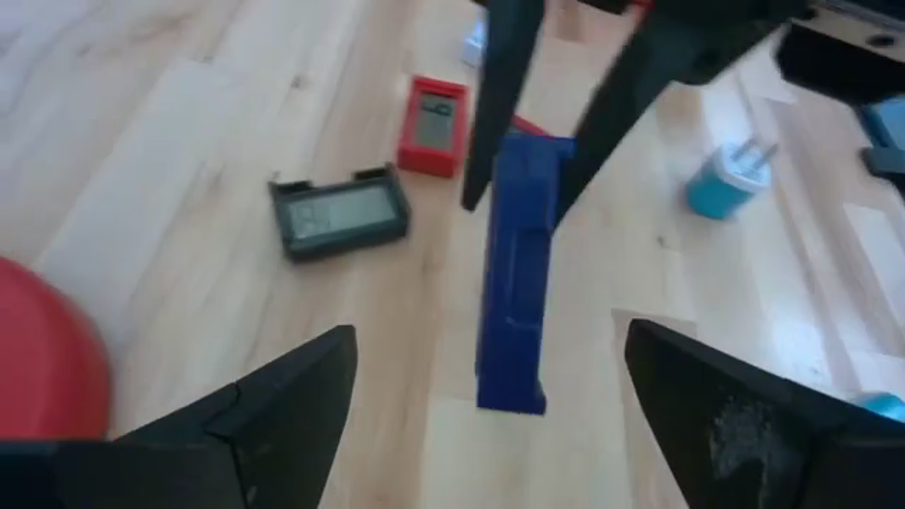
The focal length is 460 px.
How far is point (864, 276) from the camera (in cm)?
27.7
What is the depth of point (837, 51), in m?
0.14
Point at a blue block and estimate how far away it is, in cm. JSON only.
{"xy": [532, 156], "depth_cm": 10.0}
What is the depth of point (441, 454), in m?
0.18
